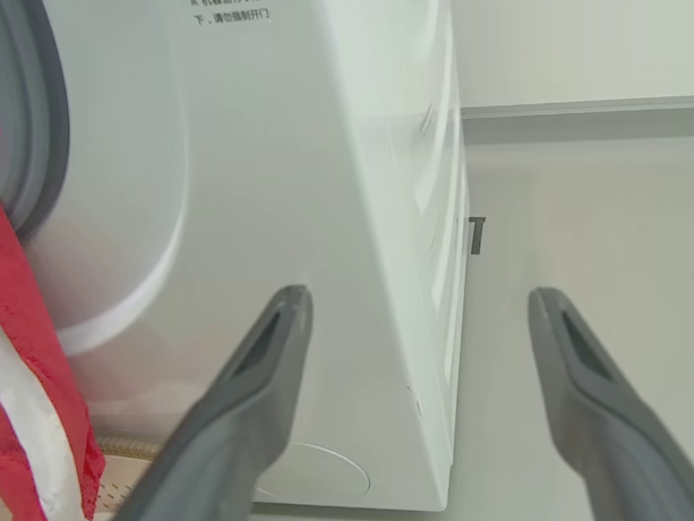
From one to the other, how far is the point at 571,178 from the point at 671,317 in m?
0.315

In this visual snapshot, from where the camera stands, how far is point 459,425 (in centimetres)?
53.9

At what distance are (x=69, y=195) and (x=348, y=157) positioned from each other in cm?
16.5

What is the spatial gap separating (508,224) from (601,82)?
10.43 inches

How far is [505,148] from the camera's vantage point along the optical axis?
3.069 ft

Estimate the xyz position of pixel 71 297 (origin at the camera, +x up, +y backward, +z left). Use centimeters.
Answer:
(-2.4, -36.6, 17.4)

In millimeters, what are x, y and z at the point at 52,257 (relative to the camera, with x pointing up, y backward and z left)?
(1, -347, 176)

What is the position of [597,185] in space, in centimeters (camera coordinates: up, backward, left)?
(11.3, -80.3, -37.1)

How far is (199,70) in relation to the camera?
23.1cm

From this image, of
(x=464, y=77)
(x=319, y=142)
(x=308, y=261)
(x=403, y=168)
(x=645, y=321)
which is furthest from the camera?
(x=464, y=77)

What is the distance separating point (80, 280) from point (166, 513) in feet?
1.062

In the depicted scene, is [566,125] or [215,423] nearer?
[215,423]

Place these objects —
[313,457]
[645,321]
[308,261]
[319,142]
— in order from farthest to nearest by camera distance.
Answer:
[645,321] > [313,457] > [308,261] > [319,142]

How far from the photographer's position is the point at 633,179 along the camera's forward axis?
792 millimetres

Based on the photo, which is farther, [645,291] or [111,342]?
[645,291]

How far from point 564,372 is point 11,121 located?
292 mm

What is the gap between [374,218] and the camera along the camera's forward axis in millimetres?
264

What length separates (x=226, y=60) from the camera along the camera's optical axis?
22.7cm

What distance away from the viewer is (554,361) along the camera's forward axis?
93 millimetres

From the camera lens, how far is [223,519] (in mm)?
68

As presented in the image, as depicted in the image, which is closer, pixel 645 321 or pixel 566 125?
pixel 645 321

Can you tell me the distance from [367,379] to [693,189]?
0.648m

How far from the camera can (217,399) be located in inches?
3.28
